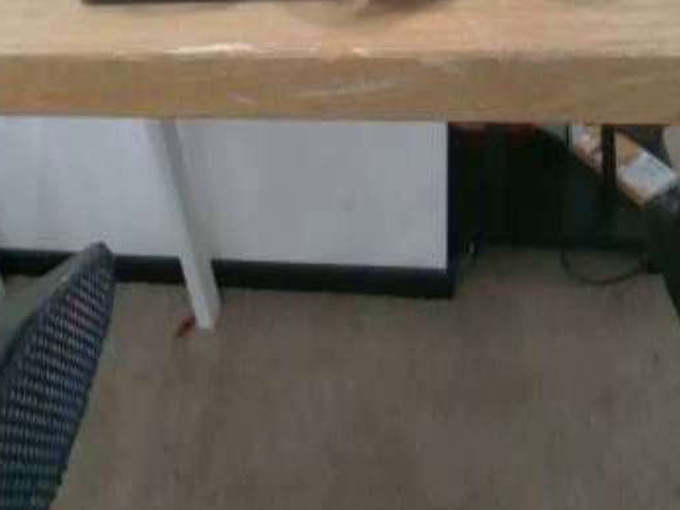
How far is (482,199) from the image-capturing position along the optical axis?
118.9 centimetres

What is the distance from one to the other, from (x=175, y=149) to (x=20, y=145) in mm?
322

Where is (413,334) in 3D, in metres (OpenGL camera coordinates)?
(0.120, -0.096, -1.072)

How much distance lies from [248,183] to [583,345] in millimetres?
578

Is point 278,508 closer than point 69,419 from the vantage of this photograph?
No

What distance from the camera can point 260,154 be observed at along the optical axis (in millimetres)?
1042

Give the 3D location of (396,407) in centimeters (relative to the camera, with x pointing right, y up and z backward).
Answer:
(8.4, -17.2, -98.8)

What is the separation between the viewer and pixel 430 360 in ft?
3.402

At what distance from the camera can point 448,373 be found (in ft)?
3.349

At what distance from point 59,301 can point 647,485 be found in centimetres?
94.3

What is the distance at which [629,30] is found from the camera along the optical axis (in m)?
0.214

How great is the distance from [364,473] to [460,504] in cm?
13.5

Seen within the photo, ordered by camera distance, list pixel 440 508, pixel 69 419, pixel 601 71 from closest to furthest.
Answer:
1. pixel 69 419
2. pixel 601 71
3. pixel 440 508

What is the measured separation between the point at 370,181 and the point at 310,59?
2.649ft

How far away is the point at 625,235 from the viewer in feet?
3.723

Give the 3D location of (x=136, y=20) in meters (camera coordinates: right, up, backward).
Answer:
(-0.086, 0.074, -0.260)

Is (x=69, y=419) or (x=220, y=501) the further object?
(x=220, y=501)

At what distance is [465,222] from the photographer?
46.13 inches

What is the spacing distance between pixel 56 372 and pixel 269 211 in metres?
1.005

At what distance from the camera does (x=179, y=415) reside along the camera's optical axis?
1012 millimetres

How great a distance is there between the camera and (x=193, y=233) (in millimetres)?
1078

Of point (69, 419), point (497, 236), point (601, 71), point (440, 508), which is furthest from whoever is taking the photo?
point (497, 236)

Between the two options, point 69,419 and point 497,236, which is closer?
point 69,419
